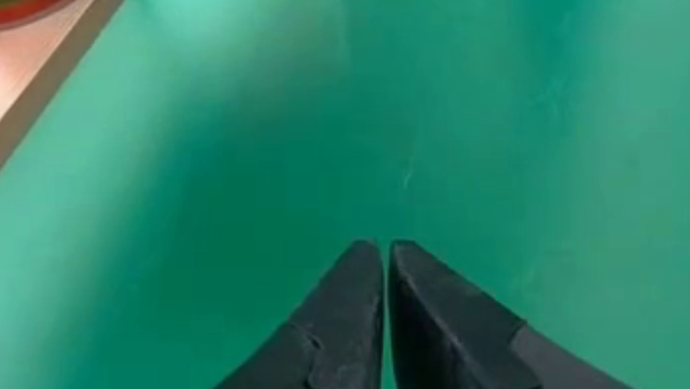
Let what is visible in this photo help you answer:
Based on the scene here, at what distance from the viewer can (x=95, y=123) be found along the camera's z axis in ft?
1.39

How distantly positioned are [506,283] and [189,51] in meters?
0.28

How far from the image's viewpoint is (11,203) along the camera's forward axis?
392 millimetres

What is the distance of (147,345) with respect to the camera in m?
0.31

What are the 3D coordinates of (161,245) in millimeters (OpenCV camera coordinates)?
(-98, 27, 347)

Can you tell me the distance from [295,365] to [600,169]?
0.29m

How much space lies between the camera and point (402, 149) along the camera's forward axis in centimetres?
35.3

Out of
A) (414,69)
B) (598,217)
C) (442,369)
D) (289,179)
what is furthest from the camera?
(414,69)

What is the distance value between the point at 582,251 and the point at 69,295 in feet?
0.84

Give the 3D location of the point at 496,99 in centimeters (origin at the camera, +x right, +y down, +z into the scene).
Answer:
(8.4, -5.3, 36.1)

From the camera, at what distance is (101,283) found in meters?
0.34

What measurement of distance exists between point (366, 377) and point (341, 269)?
0.03 meters

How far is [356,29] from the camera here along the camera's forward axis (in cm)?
42.7

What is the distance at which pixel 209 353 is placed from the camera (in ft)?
0.99

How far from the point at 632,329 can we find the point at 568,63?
0.16 m

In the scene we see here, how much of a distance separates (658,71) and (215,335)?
0.881 ft

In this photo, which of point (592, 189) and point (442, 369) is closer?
point (442, 369)

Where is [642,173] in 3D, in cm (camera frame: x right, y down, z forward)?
(14.1, -1.0, 31.2)

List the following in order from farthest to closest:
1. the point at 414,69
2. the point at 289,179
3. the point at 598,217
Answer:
the point at 414,69
the point at 289,179
the point at 598,217

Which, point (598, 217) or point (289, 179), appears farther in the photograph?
point (289, 179)

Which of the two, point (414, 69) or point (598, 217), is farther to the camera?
point (414, 69)

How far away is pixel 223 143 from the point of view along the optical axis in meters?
0.39

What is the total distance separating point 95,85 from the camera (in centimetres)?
45.0
